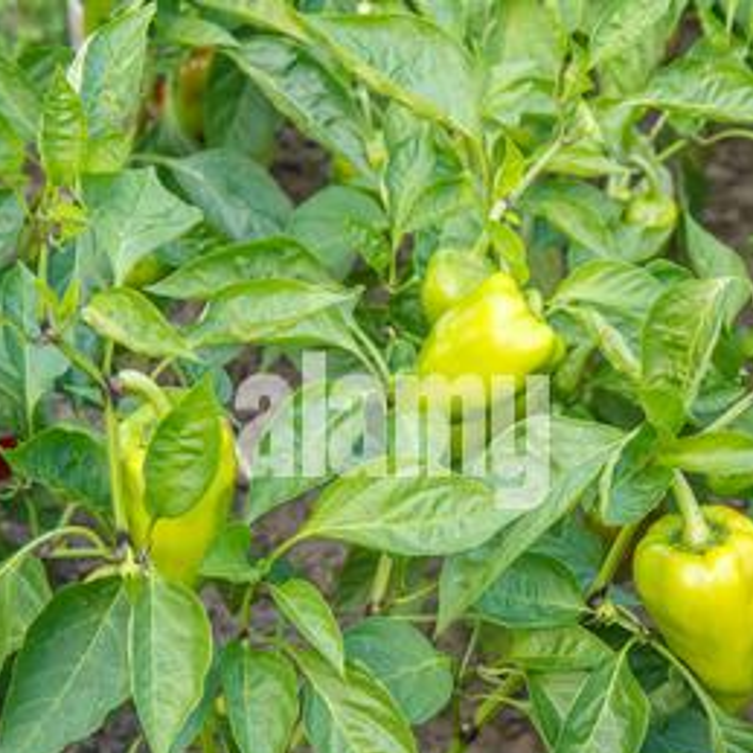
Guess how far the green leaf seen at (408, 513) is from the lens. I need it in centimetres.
That's 134.9 cm.
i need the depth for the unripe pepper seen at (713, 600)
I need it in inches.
The unripe pepper seen at (713, 600) sits about 57.5 in away.
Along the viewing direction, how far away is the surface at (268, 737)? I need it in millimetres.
Looks like 1359 mm.
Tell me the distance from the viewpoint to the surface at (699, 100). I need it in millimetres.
Approximately 1513 mm.
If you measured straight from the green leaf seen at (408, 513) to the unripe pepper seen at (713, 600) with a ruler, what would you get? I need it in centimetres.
It's about 19.0 cm.
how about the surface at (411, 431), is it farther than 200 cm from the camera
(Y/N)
N.
